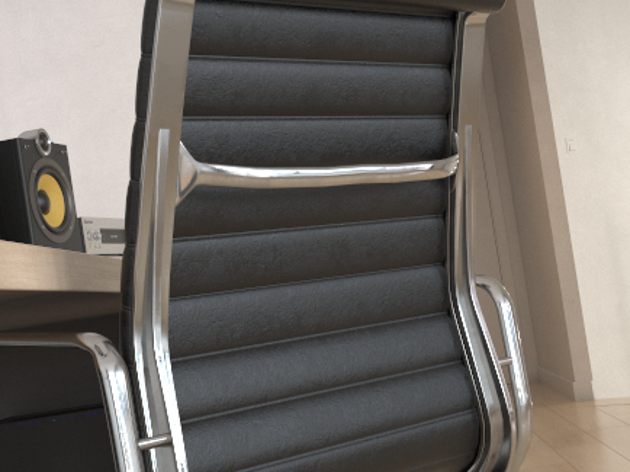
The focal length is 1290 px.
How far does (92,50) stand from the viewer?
343 cm

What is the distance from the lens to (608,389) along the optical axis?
6.34m

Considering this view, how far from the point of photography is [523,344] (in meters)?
7.86

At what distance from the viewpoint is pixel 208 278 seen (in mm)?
1273

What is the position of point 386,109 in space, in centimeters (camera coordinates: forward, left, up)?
(141, -8, 14)

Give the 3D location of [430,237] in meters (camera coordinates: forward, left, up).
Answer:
(1.49, -0.13, 0.00)

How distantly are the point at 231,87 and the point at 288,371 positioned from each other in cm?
30

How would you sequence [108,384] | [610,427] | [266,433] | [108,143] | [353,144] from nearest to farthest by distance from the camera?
[108,384] < [266,433] < [353,144] < [108,143] < [610,427]

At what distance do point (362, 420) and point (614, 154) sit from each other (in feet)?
18.1

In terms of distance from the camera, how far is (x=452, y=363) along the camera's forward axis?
150cm

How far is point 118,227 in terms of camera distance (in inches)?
117

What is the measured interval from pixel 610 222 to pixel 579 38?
0.97 meters

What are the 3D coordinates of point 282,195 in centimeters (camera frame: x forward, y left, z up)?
(132, 3, 4)

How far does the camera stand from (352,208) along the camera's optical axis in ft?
4.58

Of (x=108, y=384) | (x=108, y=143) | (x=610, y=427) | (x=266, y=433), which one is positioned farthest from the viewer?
(x=610, y=427)

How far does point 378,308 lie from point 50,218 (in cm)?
140

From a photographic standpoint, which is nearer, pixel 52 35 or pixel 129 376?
pixel 129 376

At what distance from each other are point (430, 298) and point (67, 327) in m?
1.43

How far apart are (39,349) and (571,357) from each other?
4.07m

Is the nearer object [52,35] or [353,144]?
[353,144]

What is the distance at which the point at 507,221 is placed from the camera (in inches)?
311

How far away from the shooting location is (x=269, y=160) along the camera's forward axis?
4.28 ft

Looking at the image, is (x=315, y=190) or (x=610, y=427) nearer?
(x=315, y=190)
